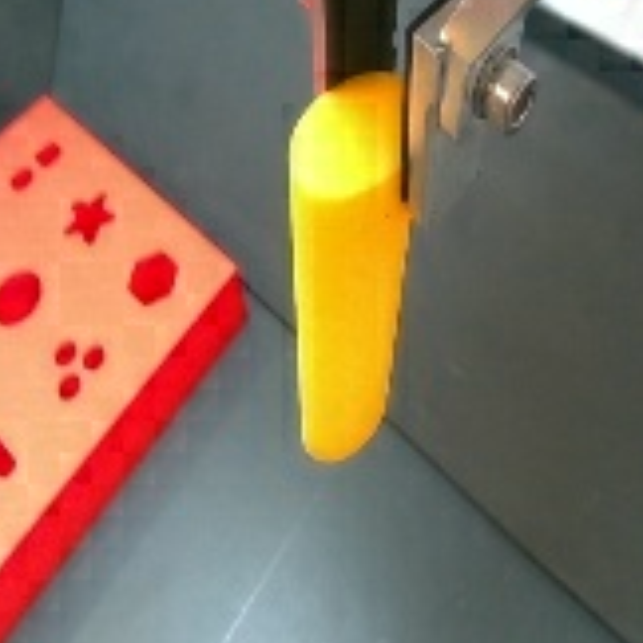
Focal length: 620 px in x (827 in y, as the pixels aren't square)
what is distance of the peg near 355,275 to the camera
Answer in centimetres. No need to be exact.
approx. 16 cm

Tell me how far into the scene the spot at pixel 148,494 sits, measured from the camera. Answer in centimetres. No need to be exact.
approx. 43 cm

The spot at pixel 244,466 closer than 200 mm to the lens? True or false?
false

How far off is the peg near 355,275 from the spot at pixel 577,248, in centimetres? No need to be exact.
approx. 24 cm

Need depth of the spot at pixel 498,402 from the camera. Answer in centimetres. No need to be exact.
approx. 39 cm

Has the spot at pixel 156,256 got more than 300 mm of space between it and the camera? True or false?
true

